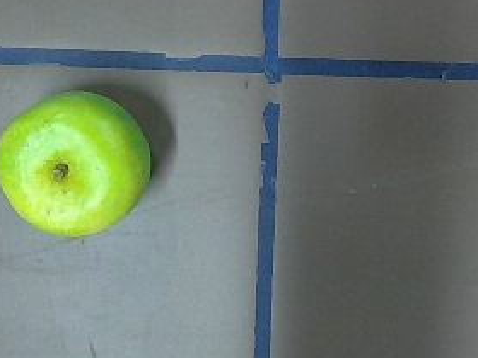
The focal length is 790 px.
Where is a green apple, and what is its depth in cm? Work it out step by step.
Pixel: (74, 154)
Edges: (12, 205), (135, 123)
Span in pixels = √((135 − 12)² + (205 − 123)²) = 148 px
Actual span ≈ 7.9 cm
Depth = focal length × actual span / span in pixels = 790 × 7.9 / 148 = 42.2 cm
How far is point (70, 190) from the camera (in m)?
0.42
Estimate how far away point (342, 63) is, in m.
0.47
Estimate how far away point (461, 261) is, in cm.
48.6
